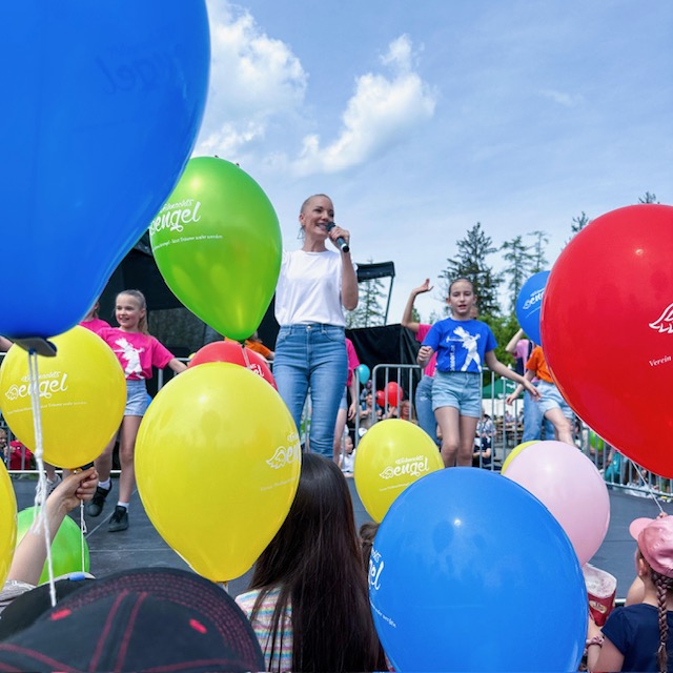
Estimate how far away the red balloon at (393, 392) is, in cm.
838.3
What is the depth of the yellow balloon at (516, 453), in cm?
281.2
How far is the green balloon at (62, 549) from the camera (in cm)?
210.4
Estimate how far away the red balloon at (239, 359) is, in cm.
255.9
